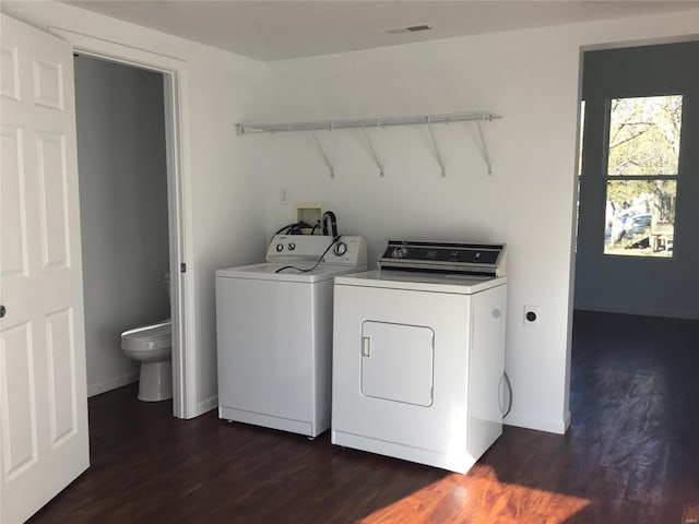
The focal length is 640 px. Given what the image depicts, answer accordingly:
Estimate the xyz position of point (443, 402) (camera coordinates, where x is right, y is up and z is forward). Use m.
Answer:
(0.44, -0.66, 2.97)

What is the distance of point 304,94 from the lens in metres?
4.02

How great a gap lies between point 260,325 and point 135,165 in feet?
5.42

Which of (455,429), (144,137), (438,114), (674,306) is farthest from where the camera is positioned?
(674,306)

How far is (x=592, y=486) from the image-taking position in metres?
2.82

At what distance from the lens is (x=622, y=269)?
6926 mm

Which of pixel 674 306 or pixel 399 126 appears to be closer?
pixel 399 126

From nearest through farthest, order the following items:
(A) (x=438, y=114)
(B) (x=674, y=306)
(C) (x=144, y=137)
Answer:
1. (A) (x=438, y=114)
2. (C) (x=144, y=137)
3. (B) (x=674, y=306)

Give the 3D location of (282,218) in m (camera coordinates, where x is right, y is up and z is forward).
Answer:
(-0.44, 0.29, 4.20)

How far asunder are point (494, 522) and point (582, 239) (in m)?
5.15

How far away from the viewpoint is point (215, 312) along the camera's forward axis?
149 inches

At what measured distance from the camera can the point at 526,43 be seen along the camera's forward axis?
11.0 feet

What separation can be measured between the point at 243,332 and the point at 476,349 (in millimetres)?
1296

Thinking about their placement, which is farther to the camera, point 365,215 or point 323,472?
point 365,215

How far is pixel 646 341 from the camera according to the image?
568 cm

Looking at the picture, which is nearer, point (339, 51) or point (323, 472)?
point (323, 472)

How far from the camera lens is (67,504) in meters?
2.65

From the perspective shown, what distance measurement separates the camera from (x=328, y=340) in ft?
11.2

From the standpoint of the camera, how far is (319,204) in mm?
4066

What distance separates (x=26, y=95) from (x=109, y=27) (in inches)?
30.3

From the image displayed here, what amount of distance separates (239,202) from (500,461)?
2.16m

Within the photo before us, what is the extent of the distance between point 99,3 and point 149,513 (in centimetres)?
222

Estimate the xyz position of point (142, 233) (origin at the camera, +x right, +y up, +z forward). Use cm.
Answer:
(-144, 20, 442)
